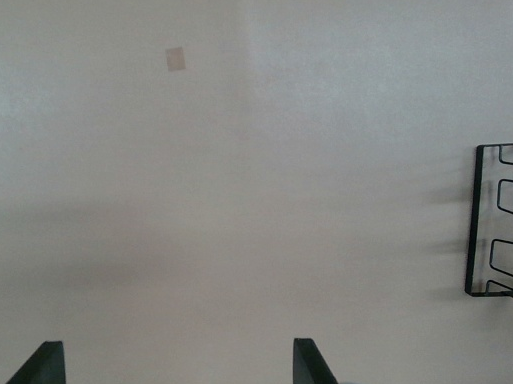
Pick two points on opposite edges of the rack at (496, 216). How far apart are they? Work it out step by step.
True size ≈ 22.9 cm
Edges: (493, 144), (493, 296)
Size in pixels = 296 − 144 = 152 px
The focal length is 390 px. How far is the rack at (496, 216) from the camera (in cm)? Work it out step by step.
Distance = focal length × true size / size in pixels = 390 × 22.9 / 152 = 58.8 cm
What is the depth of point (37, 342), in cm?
60.0
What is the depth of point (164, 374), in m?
0.609
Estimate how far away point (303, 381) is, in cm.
13.2
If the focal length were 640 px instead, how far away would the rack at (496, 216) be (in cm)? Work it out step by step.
Distance = focal length × true size / size in pixels = 640 × 22.9 / 152 = 96.4 cm
